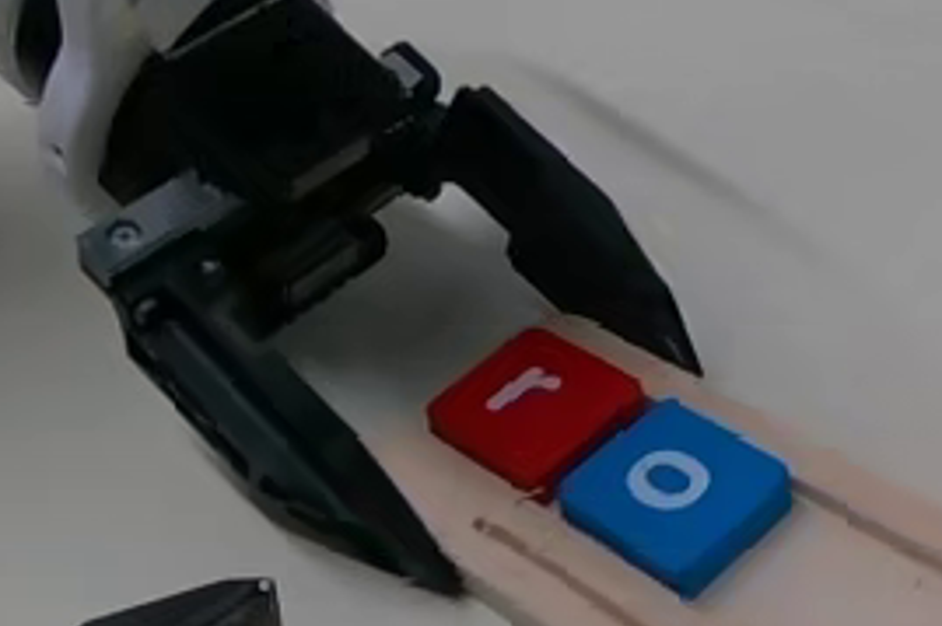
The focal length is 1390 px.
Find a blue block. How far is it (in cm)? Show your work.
Position in the image: (674, 494)
Edges: (605, 444), (753, 543)
Size in the image = sqrt((753 - 605)^2 + (543 - 444)^2) = 178 px
Actual size: about 3.3 cm
Depth = focal length * actual size / size in the image = 1390 * 3.3 / 178 = 25.8 cm
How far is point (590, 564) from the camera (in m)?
0.24
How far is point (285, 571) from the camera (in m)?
0.25
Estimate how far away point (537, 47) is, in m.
0.36
